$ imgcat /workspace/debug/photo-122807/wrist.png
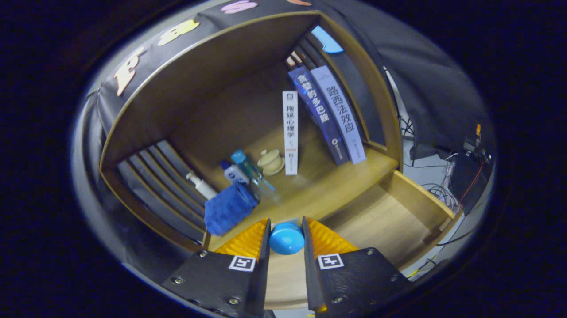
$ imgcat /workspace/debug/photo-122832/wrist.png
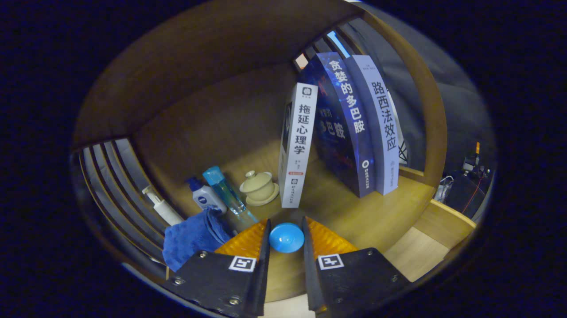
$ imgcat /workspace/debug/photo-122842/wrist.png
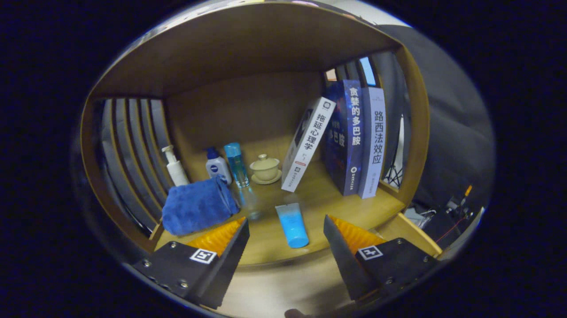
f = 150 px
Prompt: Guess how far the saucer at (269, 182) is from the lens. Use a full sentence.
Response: Looking through the camera, the saucer at (269, 182) is about 37.5 cm away.

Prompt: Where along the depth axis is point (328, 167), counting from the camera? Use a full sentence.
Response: Point (328, 167) is at a depth of 39.5 cm.

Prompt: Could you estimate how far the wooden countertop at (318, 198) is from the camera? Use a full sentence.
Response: Looking through the camera, the wooden countertop at (318, 198) is about 30.2 cm away.

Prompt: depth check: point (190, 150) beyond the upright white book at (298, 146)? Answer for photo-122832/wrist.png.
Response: Yes

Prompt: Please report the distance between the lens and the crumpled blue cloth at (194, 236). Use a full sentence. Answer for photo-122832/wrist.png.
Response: The crumpled blue cloth at (194, 236) has a depth from the camera of 17.4 cm.

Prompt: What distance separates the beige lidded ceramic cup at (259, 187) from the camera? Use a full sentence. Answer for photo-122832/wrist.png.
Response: The scene depth at the beige lidded ceramic cup at (259, 187) is 28.6 cm.

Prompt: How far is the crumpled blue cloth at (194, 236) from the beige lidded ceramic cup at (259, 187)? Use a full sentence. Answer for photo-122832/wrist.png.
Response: The Euclidean distance from the crumpled blue cloth at (194, 236) to the beige lidded ceramic cup at (259, 187) measures 16.8 cm.

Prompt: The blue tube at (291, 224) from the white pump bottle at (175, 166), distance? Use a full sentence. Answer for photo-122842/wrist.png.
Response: Going straight from the blue tube at (291, 224) to the white pump bottle at (175, 166) covers 33.2 cm.

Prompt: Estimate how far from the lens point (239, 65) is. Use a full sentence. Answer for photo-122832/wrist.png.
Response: The z-distance from the camera to point (239, 65) is 24.4 cm.

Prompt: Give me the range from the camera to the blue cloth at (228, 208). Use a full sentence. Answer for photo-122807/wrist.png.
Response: From where the picture was taken, the blue cloth at (228, 208) is about 32.0 cm away.

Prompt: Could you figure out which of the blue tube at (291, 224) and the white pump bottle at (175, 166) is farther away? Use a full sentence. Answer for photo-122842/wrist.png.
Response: Of the blue tube at (291, 224) and the white pump bottle at (175, 166), the one sitting further away is the white pump bottle.

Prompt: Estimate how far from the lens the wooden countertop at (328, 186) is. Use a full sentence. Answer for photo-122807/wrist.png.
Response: The wooden countertop at (328, 186) is at a depth of 30.6 cm.

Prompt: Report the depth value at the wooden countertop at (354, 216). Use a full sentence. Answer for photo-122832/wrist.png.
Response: The wooden countertop at (354, 216) appears at a camera distance of 19.7 cm.

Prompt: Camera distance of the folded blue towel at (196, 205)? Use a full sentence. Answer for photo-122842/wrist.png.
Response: The scene depth at the folded blue towel at (196, 205) is 22.0 cm.

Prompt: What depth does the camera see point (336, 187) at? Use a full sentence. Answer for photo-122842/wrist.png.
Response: The distance from the camera to point (336, 187) is 33.2 cm.

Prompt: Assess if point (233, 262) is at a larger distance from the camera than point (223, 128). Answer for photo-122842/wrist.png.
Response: No

